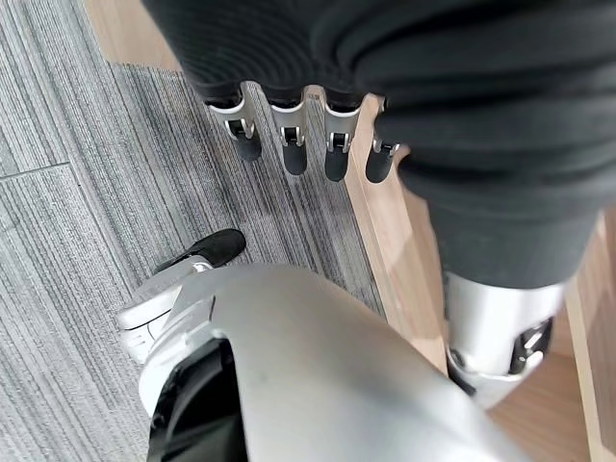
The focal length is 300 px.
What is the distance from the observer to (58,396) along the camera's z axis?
517 mm

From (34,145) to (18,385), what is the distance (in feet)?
1.320

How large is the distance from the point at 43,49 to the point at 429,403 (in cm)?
74.3

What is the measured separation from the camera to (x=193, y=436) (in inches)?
3.69

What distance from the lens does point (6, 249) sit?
49.0 cm

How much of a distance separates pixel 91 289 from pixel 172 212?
7.59 inches

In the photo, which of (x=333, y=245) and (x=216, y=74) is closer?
(x=216, y=74)

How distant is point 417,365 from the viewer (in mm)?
85

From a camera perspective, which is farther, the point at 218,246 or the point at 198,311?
the point at 218,246

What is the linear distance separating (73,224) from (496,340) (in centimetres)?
64.9

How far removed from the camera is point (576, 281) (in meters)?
0.359

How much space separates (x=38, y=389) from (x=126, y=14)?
1.989ft

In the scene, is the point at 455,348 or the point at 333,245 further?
the point at 333,245

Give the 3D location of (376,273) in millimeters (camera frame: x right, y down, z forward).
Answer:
(155, 68, 761)

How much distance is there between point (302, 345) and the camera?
0.309 feet

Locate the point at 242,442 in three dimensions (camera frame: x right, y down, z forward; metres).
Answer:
(-0.021, 0.057, 0.087)

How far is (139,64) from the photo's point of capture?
527mm

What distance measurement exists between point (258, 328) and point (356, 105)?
10.3cm

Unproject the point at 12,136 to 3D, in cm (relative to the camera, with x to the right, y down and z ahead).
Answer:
(-49.7, -18.2, 48.8)

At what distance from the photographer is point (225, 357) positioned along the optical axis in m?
0.108

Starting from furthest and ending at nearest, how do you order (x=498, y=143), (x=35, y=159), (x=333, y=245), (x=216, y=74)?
(x=333, y=245) → (x=35, y=159) → (x=216, y=74) → (x=498, y=143)

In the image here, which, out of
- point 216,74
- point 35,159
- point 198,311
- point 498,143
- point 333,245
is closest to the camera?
point 498,143

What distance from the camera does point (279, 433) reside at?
0.235 ft
